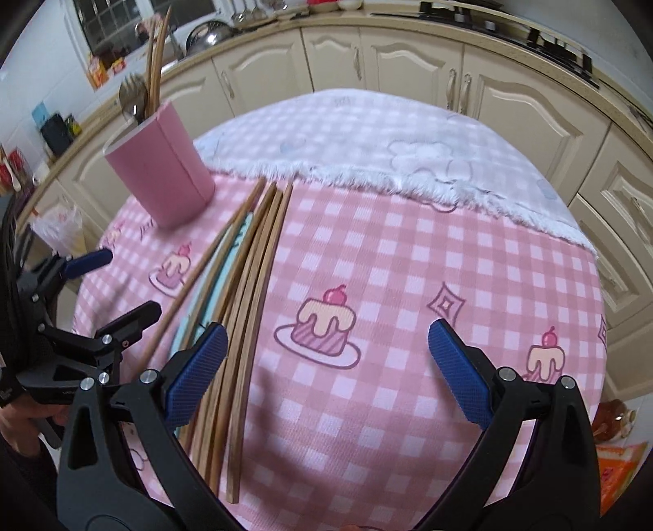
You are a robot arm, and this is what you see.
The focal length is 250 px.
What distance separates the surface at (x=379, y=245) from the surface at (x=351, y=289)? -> Somewhere around 0.038 m.
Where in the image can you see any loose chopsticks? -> (x=249, y=286)
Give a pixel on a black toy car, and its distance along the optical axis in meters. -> I can't see the black toy car here.
